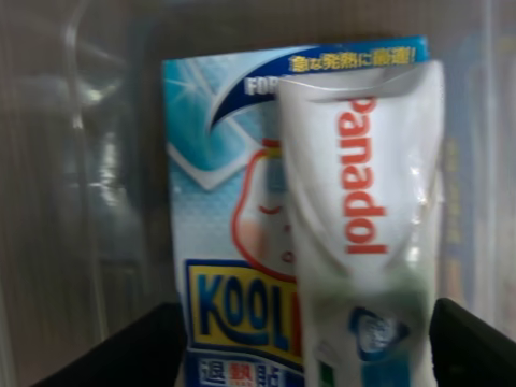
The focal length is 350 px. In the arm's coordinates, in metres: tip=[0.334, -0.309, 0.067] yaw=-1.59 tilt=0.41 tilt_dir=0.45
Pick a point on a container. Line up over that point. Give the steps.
Container: pixel (63, 254)
Going straight down, the gripper lands at: (304, 299)
Offset right in the picture ≈ -0.152 m
Offset up in the picture ≈ -0.011 m, ignoring height (the point only appears above the landing spot because of the viewpoint)
Picture right, in the arm's axes = (cos(yaw), sin(yaw)) = (cos(-1.59), sin(-1.59)) = (-0.019, -1.000)
Picture up, in the arm's axes = (-sin(yaw), cos(yaw)) = (1.000, -0.019)
Move = offset right × picture right + offset up × picture up = -0.152 × (-0.019, -1.000) + (-0.011) × (1.000, -0.019) = (-0.008, 0.152) m
Goal = tip + move = (0.334, -0.309) + (-0.008, 0.152) = (0.326, -0.157) m
Length of the move = √((-0.008)² + 0.152²) = 0.152 m
Lined up before moving (within 0.02 m)? 0.152 ≥ 0.02, so no
